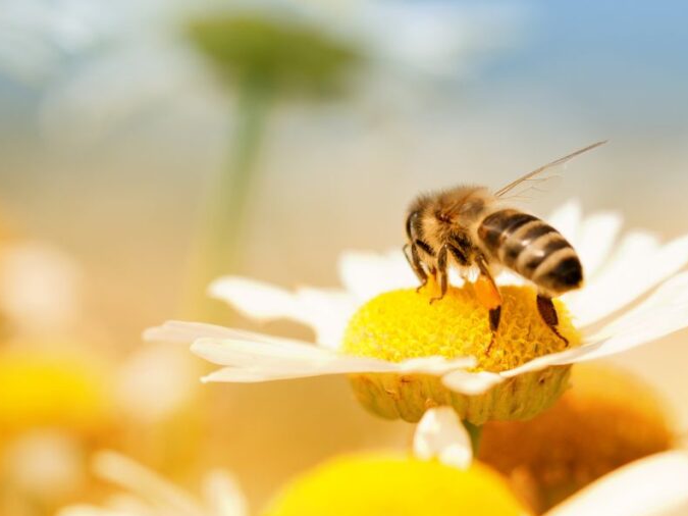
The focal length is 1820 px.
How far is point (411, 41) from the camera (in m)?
0.21
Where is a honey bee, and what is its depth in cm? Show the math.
Location: (491, 244)
Edges: (408, 220), (581, 268)
Span in the image = √((581 - 408)² + (268 - 220)²) = 180 px
Real span ≈ 1.4 cm
Distance = focal length · real span / span in the image = 1820 · 1.4 / 180 = 14.2 cm
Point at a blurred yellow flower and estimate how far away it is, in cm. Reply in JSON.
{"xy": [6, 406], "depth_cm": 16.6}
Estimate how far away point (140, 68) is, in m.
0.21
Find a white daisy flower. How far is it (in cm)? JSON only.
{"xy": [458, 324], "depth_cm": 12.0}
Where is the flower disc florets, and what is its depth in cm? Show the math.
Location: (453, 341)
Edges: (341, 347), (576, 343)
Span in the image = √((576 - 341)² + (347 - 343)²) = 235 px
Real span ≈ 1.5 cm
Distance = focal length · real span / span in the image = 1820 · 1.5 / 235 = 11.6 cm
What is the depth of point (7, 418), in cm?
16.5
